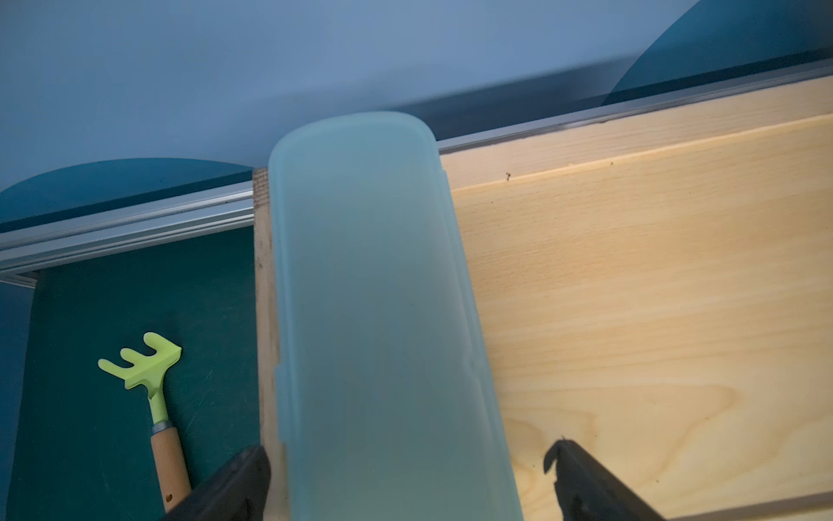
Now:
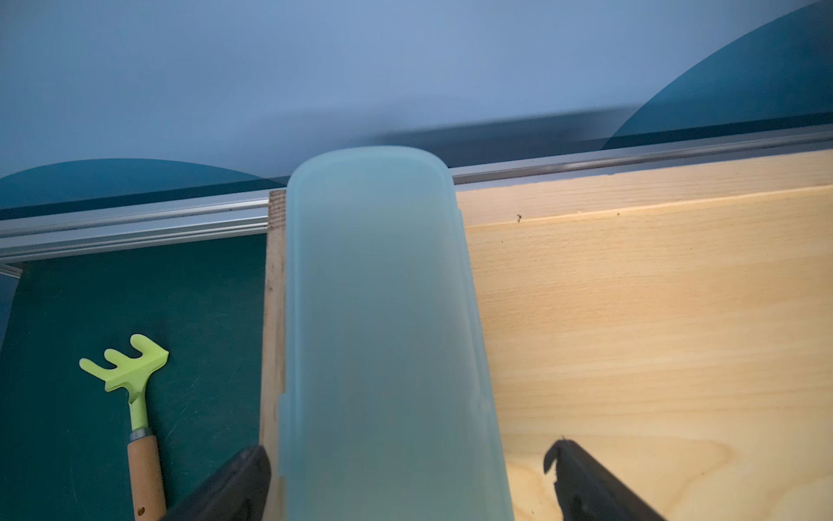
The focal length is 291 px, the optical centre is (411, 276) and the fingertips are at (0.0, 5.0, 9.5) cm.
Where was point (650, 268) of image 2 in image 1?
[647, 217]
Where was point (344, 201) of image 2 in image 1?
[326, 172]
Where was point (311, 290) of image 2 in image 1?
[299, 263]
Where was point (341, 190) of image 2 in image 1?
[323, 162]
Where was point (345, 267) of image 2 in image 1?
[331, 237]
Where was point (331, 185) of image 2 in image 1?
[313, 157]
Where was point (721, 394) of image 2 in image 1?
[724, 338]
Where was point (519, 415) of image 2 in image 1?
[516, 373]
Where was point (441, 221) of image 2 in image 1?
[426, 185]
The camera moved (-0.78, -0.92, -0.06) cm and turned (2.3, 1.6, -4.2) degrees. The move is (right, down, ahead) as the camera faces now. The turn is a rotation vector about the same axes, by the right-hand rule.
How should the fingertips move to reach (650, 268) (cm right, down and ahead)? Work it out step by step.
Match in image 1: (647, 217)
Lens distortion: small, but non-square pixels can throw off triangulation
Estimated depth: about 14.8 cm
Right of the camera = (x - centre x) * depth / focal length = (650 - 411) * 14.8 / 291 = 12.2 cm
Down from the camera = (y - centre y) * depth / focal length = (268 - 276) * 14.8 / 291 = -0.4 cm
Offset = (right, down, depth) - fingertips = (12.2, -0.4, 14.8) - (0.0, 5.0, 9.5) = (12.2, -5.4, 5.3) cm
If I closed now, would that point be between the fingertips? no
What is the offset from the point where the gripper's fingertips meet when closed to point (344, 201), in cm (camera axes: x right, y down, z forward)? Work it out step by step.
Match in image 1: (326, 172)
Lens distortion: small, but non-square pixels can throw off triangulation
Estimated depth: about 12.5 cm
Right of the camera: about -2.9 cm
Down from the camera: about -3.0 cm
Offset = (right, down, depth) - fingertips = (-2.9, -3.0, 12.5) - (0.0, 5.0, 9.5) = (-2.9, -8.0, 3.0) cm
If I closed now, would that point be between the fingertips? no
